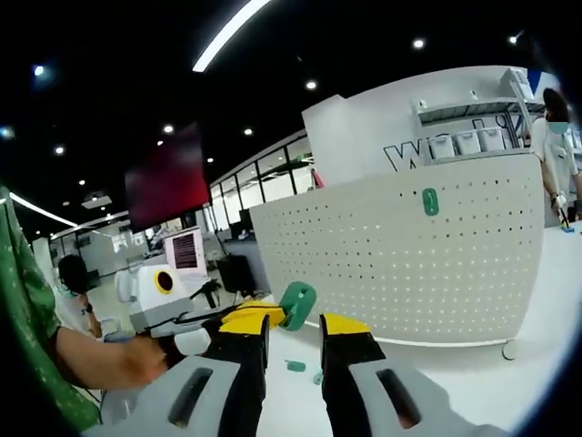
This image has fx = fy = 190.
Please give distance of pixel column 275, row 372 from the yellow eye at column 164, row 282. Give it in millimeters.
343 millimeters
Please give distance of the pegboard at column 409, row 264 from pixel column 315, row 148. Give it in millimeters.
2798 millimeters
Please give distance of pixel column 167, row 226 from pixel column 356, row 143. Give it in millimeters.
4456 millimeters
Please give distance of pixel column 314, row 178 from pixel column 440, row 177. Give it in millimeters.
2573 millimeters
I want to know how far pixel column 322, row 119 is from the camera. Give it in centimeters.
262.0 centimeters
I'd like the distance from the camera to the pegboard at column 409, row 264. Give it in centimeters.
29.8 centimeters
